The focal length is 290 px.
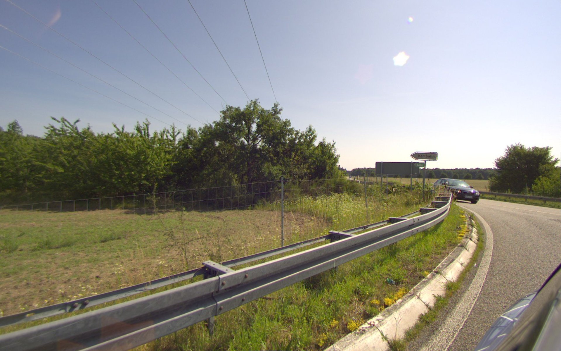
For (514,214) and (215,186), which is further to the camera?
(215,186)

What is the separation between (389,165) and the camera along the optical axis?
17947 mm

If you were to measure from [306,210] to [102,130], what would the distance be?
18.5 metres

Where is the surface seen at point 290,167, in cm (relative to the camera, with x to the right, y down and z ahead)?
(109, -33, 2225)

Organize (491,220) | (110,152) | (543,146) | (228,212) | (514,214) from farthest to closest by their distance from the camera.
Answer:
(543,146) → (110,152) → (228,212) → (514,214) → (491,220)

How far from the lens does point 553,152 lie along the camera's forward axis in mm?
38054

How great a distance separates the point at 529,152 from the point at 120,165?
155ft

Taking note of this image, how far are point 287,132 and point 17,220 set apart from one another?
50.8ft

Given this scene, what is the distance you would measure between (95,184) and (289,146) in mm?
13684

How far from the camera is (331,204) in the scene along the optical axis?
16227 millimetres

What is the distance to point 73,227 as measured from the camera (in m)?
12.6

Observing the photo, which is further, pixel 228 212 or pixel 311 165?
pixel 311 165

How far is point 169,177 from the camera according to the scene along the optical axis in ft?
75.9

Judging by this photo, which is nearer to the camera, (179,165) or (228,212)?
(228,212)

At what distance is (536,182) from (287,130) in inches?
1425

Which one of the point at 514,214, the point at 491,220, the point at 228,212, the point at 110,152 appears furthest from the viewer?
the point at 110,152

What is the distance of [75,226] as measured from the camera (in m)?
12.8

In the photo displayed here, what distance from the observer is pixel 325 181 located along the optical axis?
22300 millimetres

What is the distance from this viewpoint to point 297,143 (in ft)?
77.0

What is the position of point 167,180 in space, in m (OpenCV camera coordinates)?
(-8.58, 0.63, 22.75)

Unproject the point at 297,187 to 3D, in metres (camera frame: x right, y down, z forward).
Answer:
(1.59, 1.10, 21.78)

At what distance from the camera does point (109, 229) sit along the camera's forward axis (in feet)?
38.5

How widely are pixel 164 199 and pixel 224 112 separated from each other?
7481mm
